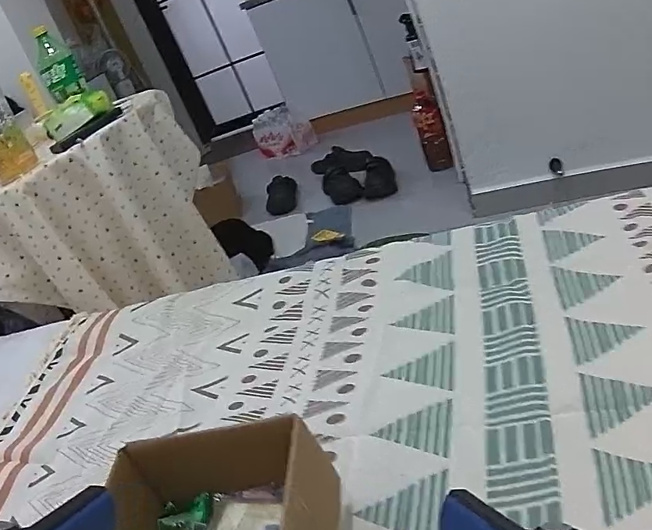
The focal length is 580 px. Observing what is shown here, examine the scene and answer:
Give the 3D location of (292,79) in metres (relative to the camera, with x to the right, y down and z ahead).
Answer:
(-0.152, -0.927, 2.795)

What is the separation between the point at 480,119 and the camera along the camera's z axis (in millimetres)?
1597

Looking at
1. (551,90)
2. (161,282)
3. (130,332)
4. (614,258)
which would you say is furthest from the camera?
(551,90)

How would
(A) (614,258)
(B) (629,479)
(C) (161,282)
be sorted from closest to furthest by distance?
(B) (629,479)
(A) (614,258)
(C) (161,282)

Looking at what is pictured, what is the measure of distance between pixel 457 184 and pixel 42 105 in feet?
4.240

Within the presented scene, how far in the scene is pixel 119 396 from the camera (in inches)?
26.87

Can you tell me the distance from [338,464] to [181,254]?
728mm

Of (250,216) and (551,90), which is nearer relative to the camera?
(551,90)

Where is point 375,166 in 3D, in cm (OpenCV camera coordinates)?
(17.5, -34.9, 204.0)

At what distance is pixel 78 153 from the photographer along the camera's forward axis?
36.27 inches

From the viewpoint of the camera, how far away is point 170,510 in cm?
42.8

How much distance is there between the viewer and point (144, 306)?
33.27 inches

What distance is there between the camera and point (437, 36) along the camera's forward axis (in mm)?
1494

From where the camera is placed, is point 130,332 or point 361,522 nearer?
point 361,522

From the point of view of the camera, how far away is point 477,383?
0.494m

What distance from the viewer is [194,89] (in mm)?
3399

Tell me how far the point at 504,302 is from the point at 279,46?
2435 millimetres

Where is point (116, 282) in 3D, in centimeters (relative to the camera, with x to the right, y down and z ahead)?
(-38.1, 2.5, 102.0)

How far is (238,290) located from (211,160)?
248.6 cm

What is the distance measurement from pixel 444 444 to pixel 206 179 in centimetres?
197.8

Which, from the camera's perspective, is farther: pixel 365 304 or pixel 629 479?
pixel 365 304

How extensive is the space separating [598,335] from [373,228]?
4.525 ft

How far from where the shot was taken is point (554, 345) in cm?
49.6
